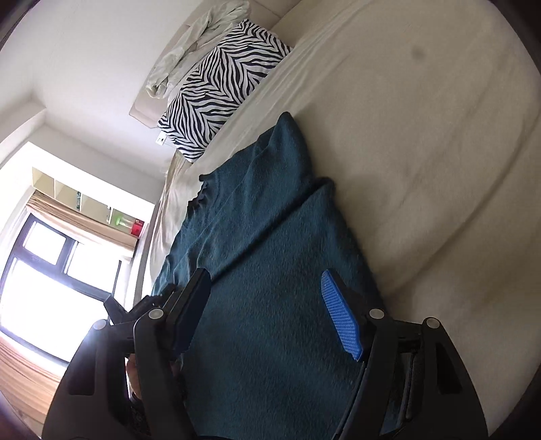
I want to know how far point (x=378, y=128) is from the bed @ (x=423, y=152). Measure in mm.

57 mm

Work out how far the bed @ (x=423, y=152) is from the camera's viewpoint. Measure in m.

0.123 m

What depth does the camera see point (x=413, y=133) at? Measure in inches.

5.2 in

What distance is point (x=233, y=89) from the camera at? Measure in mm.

605 mm

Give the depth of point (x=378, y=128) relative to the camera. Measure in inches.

6.5 in

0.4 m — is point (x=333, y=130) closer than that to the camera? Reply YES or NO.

YES

